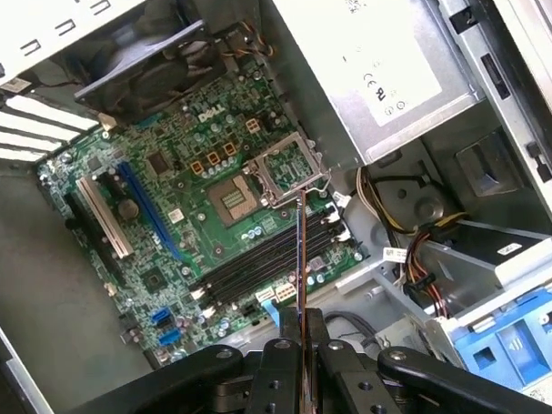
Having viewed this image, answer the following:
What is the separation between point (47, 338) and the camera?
268mm

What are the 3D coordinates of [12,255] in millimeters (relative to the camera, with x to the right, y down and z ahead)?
(-206, 38, 278)

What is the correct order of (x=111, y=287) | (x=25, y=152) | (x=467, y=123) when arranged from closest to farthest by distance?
(x=467, y=123) → (x=25, y=152) → (x=111, y=287)

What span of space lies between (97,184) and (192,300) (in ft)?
0.486

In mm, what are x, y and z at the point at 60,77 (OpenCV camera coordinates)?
(-137, -82, 226)

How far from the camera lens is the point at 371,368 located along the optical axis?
107 mm

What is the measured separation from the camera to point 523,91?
0.644 feet

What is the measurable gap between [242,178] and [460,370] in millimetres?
274

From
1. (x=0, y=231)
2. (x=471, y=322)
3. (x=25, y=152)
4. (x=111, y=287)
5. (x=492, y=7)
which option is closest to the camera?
(x=492, y=7)

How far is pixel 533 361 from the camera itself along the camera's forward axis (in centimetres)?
21.2

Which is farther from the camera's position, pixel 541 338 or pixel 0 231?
pixel 0 231

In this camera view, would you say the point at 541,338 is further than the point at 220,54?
No

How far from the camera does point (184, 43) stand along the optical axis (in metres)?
0.218

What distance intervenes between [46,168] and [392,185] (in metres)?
0.345

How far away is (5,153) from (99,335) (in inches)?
6.96

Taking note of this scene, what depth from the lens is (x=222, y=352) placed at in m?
0.109

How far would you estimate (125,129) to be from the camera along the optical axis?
347 millimetres

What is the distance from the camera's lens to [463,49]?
20.0cm

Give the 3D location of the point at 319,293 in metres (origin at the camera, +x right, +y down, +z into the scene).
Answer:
(0.045, 0.089, 0.371)

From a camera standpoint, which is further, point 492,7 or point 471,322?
point 471,322

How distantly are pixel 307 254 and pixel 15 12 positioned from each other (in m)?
0.277

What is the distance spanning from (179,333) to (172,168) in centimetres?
16.4

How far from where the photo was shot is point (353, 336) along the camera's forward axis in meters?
0.368
